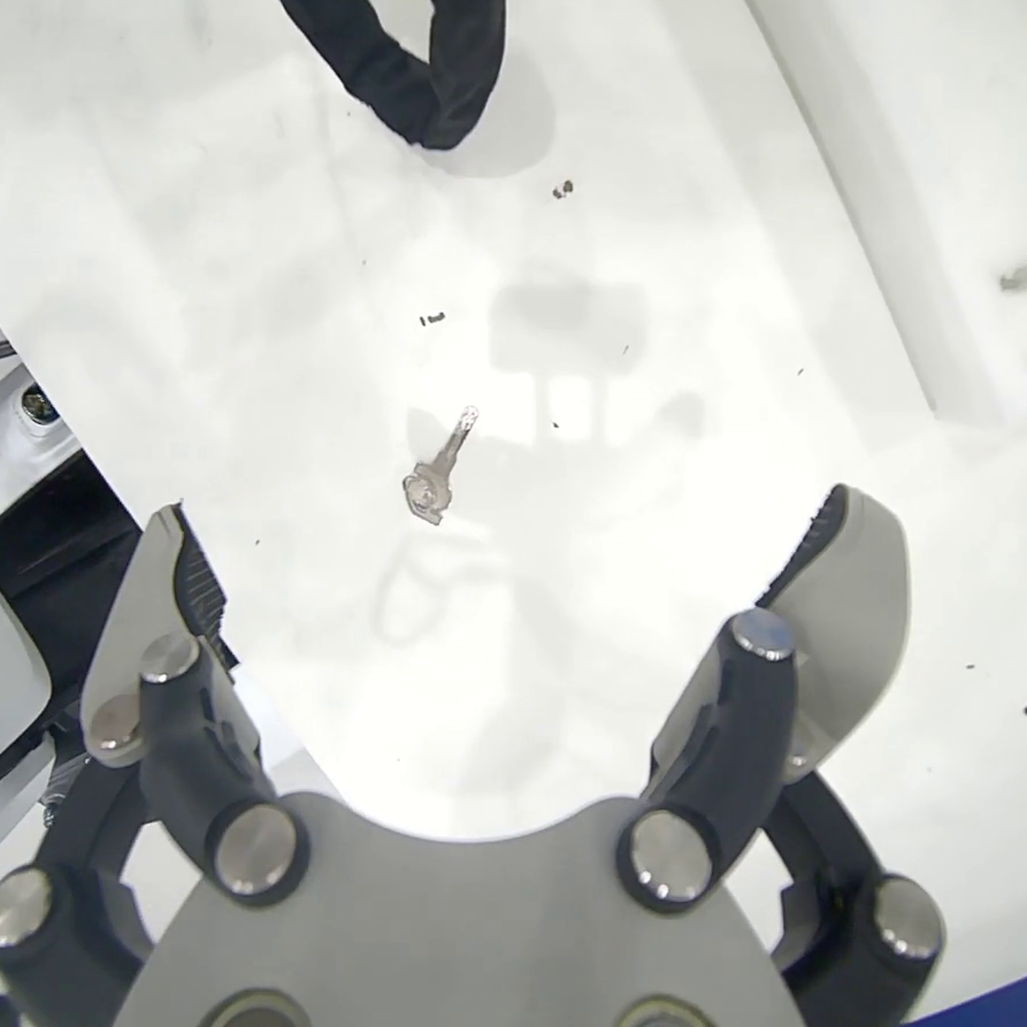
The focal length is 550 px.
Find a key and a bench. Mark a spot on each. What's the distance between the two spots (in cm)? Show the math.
Key: pixel (436, 470), depth ≈ 28.1 cm
Bench: pixel (227, 178), depth ≈ 26.6 cm
Gap across the image ≈ 17.5 cm
Depth gap = 28.1 - 26.6 = 1.5 cm
Distance = sqrt(gap across the image^2 + depth gap^2) = sqrt(17.5^2 + 1.5^2) = 17.6 cm
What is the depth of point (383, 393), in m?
0.28
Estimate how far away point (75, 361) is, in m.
0.30
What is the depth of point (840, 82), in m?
0.19
